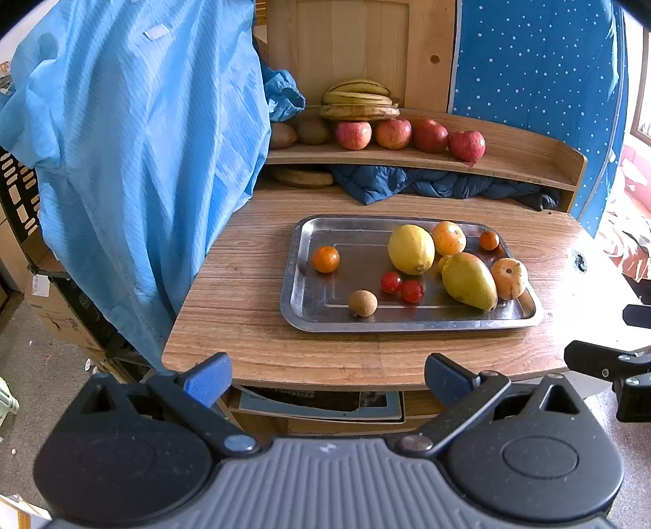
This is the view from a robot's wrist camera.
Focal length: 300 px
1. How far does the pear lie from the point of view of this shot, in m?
0.299 m or so.
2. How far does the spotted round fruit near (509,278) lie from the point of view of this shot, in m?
0.299 m or so.
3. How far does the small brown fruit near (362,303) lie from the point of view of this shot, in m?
0.298 m or so.
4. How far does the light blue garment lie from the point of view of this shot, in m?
0.261 m or so.
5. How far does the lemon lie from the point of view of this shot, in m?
0.328 m or so.
